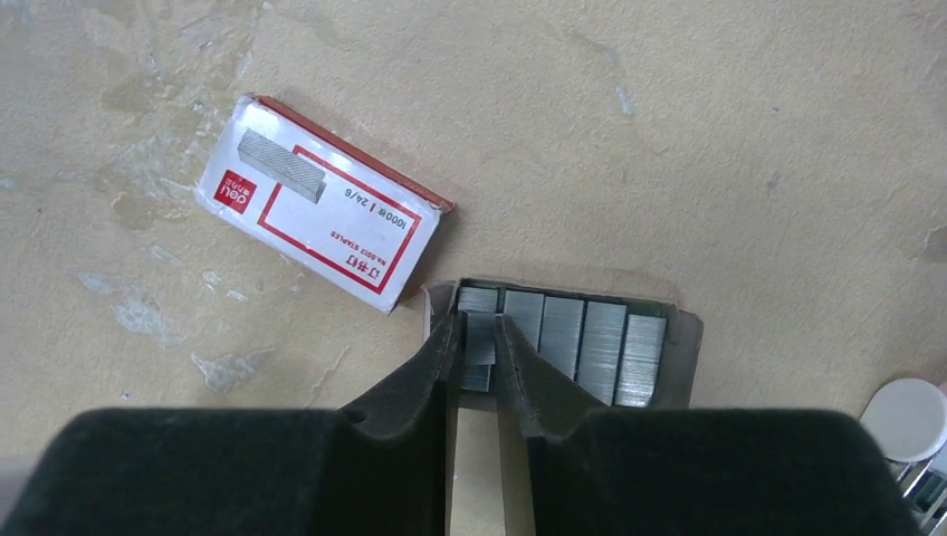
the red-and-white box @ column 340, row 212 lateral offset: 4cm left.
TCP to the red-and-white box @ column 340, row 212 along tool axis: 2cm.
